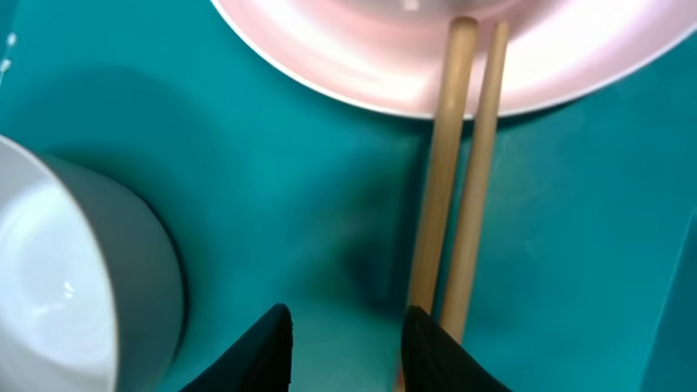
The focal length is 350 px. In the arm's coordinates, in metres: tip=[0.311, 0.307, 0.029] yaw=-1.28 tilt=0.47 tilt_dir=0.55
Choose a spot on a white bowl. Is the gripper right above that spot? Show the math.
White bowl: at (76, 284)
Where the gripper would land: (357, 293)
Offset right in the image ≈ -0.113 m
Offset up in the image ≈ -0.001 m
Image right, in the arm's axes = (cos(yaw), sin(yaw)) = (cos(-1.28), sin(-1.28)) = (0.287, -0.958)
Image up, in the arm's axes = (-sin(yaw), cos(yaw)) = (0.958, 0.287)
Move = offset right × image right + offset up × image up = -0.113 × (0.287, -0.958) + (-0.001) × (0.958, 0.287) = (-0.033, 0.108) m
New position = tip + move = (0.311, 0.307) + (-0.033, 0.108) = (0.278, 0.415) m
Distance to move = √((-0.033)² + 0.108²) = 0.113 m
Lined up (within 0.02 m)? 0.113 ≥ 0.02, so no
